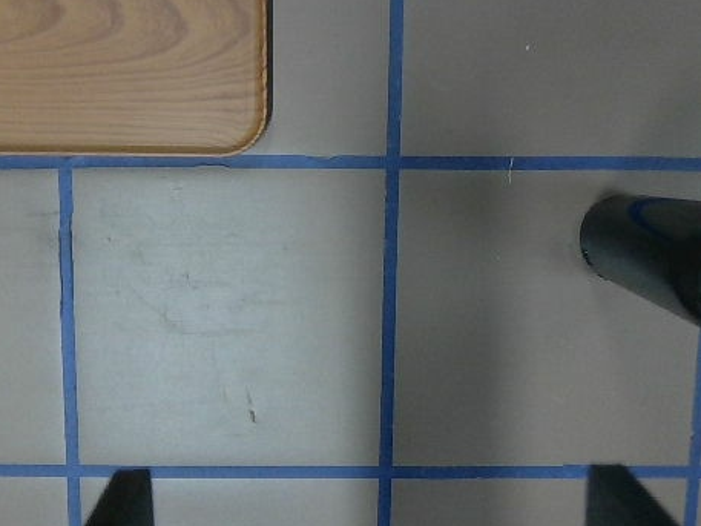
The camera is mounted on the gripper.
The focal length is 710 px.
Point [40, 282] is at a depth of 52.0 centimetres.
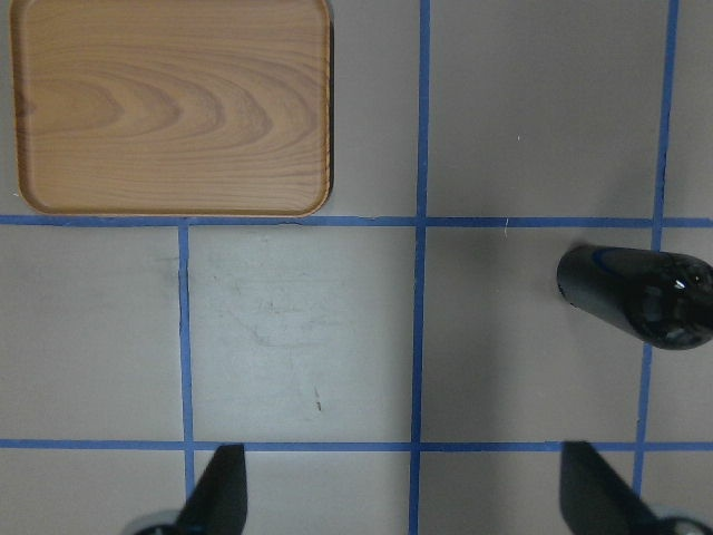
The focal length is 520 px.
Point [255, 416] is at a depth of 54.4 centimetres.
